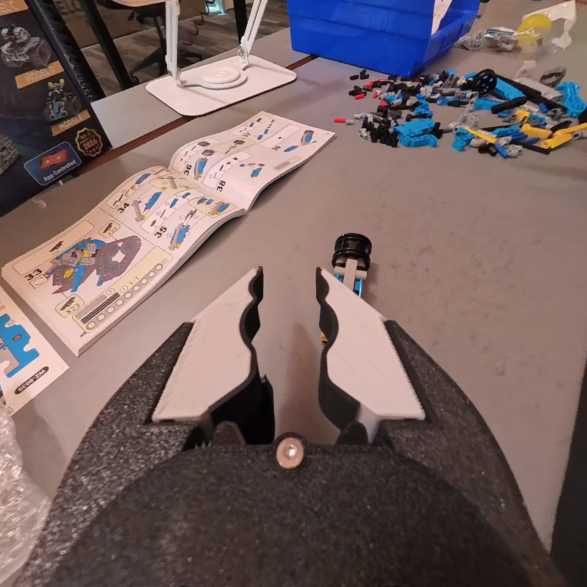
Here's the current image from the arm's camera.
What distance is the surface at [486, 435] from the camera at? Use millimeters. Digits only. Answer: 59
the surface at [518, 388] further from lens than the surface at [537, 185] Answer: no
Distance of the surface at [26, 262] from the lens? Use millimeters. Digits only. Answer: 222
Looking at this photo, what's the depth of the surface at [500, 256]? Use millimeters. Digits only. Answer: 220
